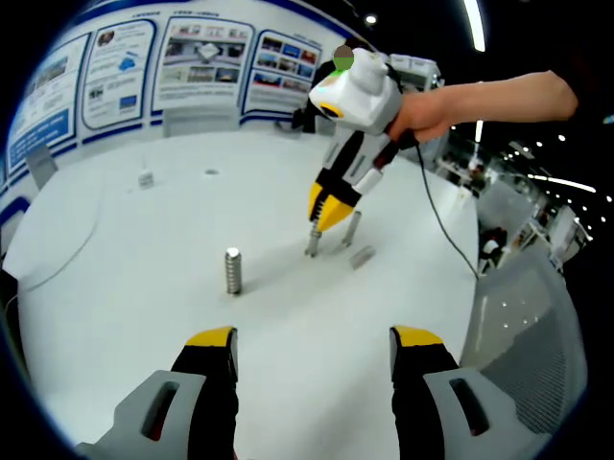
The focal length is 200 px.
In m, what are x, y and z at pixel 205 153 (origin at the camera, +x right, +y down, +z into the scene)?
(-0.334, -0.259, 0.554)

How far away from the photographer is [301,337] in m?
0.178

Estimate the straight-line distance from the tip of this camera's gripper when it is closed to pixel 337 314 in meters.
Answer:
0.101

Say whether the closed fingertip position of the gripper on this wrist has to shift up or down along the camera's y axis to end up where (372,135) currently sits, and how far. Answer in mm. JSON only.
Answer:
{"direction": "up", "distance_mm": 160}

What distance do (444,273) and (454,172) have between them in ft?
17.310

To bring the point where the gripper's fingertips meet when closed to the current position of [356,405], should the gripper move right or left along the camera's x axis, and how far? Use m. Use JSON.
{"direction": "right", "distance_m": 0.036}

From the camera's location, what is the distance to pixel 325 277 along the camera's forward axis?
0.251m

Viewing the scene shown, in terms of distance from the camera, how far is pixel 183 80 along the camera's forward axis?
121.2 cm

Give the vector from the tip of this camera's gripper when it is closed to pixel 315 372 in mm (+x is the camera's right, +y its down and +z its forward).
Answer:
(1, 64, 36)

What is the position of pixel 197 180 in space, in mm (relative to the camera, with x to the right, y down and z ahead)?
(-252, -121, 393)

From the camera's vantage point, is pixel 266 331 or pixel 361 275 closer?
pixel 266 331

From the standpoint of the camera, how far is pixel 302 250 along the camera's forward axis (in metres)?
0.285

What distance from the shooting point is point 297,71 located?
76.45 inches

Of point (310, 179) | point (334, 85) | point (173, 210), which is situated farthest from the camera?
point (310, 179)

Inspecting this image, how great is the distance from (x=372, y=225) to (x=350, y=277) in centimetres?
16.5

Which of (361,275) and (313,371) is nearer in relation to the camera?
(313,371)

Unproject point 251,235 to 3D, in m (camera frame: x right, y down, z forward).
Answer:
(-0.085, 0.001, 0.287)

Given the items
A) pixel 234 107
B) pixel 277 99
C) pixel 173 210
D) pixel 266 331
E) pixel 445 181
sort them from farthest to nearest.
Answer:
1. pixel 277 99
2. pixel 445 181
3. pixel 234 107
4. pixel 173 210
5. pixel 266 331

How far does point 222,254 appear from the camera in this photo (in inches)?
9.53

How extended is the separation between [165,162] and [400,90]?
0.593 meters

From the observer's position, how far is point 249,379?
13.2 centimetres

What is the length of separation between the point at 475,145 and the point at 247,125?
5.090 metres

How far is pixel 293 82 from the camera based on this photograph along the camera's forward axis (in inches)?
79.46

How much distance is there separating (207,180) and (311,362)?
1.341 feet

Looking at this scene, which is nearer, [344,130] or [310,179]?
[344,130]

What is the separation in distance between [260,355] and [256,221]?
210mm

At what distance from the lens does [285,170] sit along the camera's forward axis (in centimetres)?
54.3
